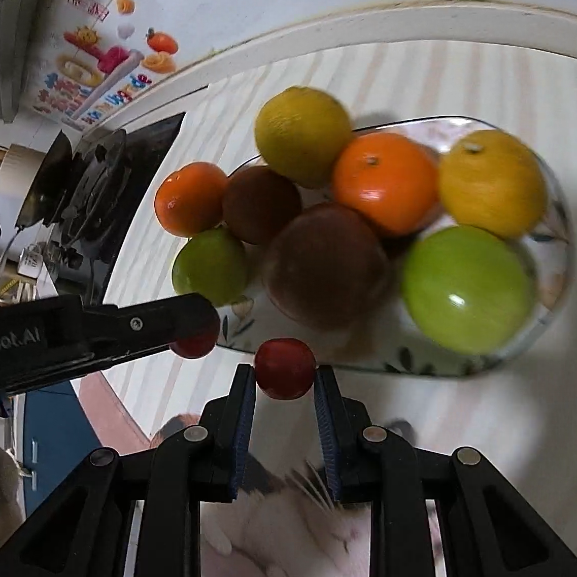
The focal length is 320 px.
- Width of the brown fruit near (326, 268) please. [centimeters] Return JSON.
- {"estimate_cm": 5.9}
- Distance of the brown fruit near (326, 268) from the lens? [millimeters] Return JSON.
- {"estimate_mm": 141}
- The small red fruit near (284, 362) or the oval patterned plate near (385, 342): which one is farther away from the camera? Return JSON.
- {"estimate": "oval patterned plate"}
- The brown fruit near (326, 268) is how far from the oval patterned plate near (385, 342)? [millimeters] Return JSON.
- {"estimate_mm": 55}
